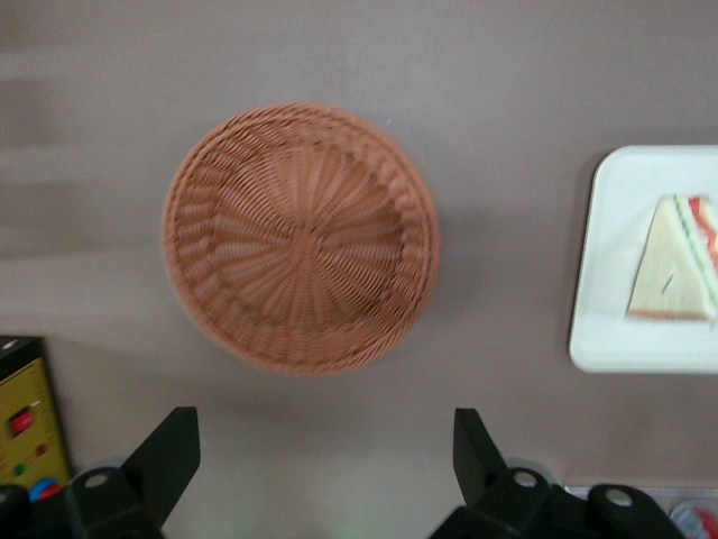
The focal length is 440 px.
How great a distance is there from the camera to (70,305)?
0.550m

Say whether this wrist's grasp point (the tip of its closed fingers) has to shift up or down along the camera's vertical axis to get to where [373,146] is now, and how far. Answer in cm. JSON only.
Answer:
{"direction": "up", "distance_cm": 18.0}

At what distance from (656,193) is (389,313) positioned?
1.073 ft

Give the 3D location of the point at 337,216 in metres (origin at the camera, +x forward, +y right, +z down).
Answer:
(0.495, -0.028, -0.067)

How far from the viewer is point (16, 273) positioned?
540 mm

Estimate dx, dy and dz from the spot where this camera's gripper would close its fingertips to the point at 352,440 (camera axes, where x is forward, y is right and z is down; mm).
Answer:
(429, 0, 173)

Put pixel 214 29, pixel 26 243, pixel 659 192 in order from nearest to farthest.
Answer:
1. pixel 214 29
2. pixel 659 192
3. pixel 26 243

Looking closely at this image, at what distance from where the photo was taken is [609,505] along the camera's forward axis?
0.093m

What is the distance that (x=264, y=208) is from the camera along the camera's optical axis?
19.59 inches

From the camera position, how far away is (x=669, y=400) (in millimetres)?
558

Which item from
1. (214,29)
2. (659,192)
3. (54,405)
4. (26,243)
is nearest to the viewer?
(214,29)

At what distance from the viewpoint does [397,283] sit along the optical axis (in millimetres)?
500

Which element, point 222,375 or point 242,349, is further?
point 222,375

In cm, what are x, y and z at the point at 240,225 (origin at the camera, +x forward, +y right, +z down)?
(50.4, -14.1, -5.8)

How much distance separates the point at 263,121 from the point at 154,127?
147 millimetres

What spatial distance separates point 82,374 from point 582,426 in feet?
2.198

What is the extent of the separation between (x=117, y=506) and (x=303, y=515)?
0.619m

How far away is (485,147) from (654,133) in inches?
7.13

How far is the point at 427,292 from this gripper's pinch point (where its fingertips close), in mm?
318

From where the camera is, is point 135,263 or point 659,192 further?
point 135,263

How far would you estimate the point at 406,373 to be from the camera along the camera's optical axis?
56.0 centimetres

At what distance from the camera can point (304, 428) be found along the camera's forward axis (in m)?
0.590

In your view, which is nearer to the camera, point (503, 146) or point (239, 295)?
point (503, 146)

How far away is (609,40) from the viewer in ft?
1.452

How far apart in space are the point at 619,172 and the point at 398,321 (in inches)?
11.59

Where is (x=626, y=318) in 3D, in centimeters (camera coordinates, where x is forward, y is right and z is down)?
(52.6, 32.1, 5.2)

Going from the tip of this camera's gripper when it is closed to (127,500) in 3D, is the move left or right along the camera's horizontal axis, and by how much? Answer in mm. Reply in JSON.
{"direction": "left", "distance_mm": 40}
